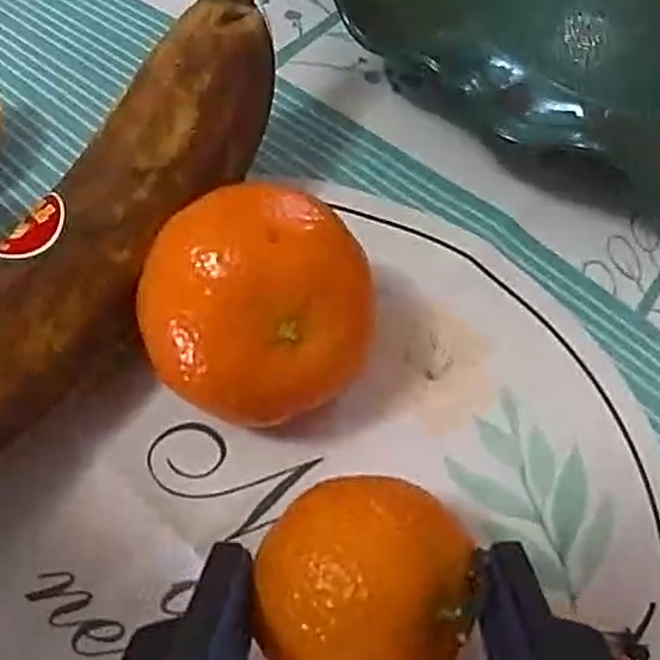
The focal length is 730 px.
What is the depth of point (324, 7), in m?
0.22
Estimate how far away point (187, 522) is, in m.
0.14
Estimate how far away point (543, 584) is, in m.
0.14
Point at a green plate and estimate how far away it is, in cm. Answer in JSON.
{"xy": [557, 31], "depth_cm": 21.5}
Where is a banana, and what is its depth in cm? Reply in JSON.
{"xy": [41, 318], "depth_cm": 12.8}
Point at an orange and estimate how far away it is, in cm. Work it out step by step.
Location: (365, 586)
Endpoints: (255, 589), (472, 595)
Apparent size = √((472 - 255)² + (595 - 589)²) = 217 px
True size ≈ 3.4 cm
Distance from the camera = focal length · true size / apparent size = 730 · 3.4 / 217 = 11.4 cm
